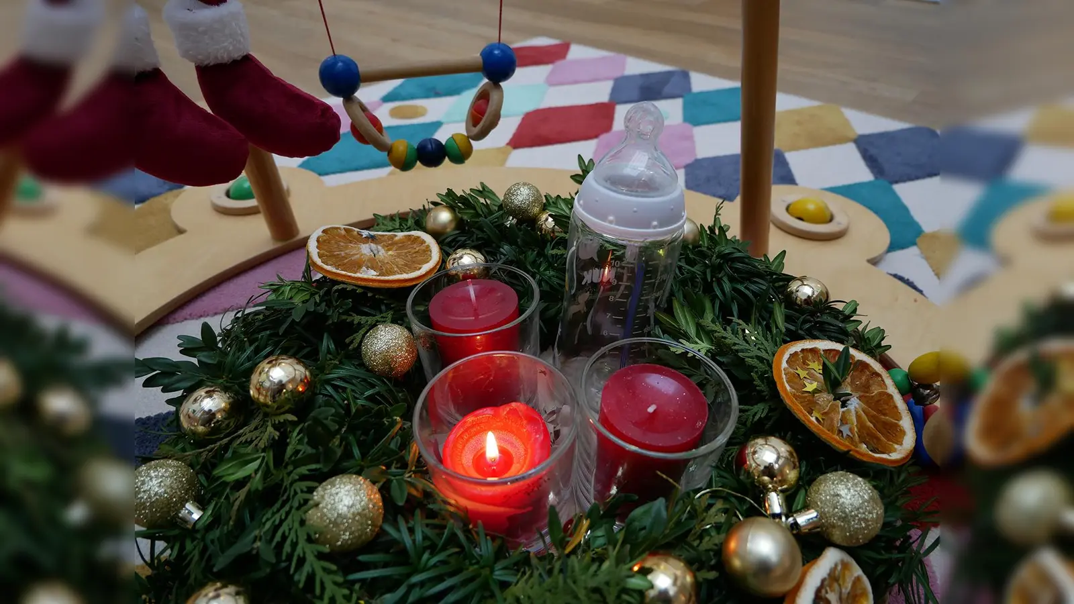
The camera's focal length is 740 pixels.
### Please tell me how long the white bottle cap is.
6.7 cm

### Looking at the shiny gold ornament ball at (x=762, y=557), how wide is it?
3.1 cm

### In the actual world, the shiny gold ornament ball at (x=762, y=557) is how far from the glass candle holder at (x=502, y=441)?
13.0 cm

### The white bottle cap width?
4.7 cm

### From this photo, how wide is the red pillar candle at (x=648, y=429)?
4.3 cm

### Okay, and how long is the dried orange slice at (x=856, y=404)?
7.6 cm

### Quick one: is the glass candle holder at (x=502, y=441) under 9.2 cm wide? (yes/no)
yes

